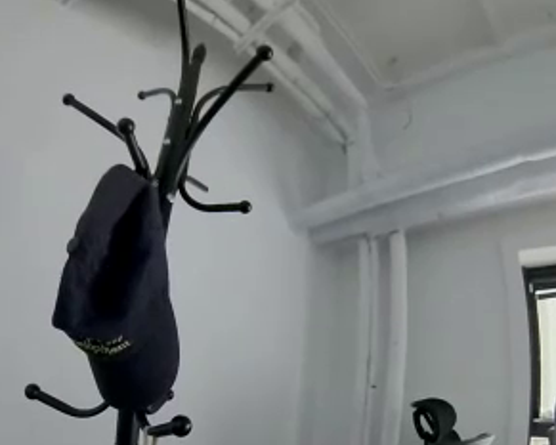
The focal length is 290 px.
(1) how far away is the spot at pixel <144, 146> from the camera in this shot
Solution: Seen from the camera, the spot at pixel <144, 146> lies at a depth of 1165mm.
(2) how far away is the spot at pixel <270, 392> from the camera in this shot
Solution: Seen from the camera, the spot at pixel <270, 392> lies at a depth of 1238mm.
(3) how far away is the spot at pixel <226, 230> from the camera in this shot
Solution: Seen from the camera, the spot at pixel <226, 230> lies at a depth of 1348mm.
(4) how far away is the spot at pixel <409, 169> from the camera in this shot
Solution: Seen from the camera, the spot at pixel <409, 169> lies at a depth of 1467mm.
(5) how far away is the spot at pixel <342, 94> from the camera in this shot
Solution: Seen from the camera, the spot at pixel <342, 94> lies at a depth of 1936mm.
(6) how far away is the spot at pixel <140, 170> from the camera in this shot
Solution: Seen from the camera, the spot at pixel <140, 170> lies at a depth of 360mm.
